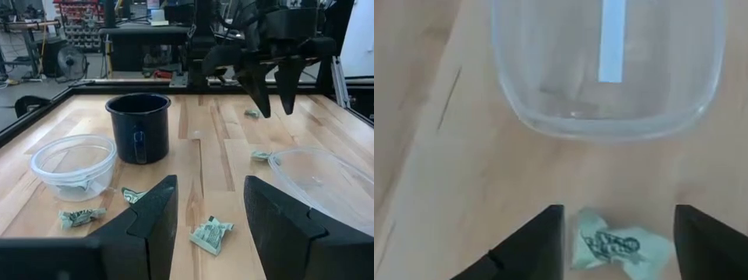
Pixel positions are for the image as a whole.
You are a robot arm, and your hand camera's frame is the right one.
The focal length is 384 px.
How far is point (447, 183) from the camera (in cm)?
19.2
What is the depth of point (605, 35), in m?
0.200
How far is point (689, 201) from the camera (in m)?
0.187
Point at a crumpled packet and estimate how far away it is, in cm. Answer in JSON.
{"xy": [620, 248], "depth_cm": 17.7}
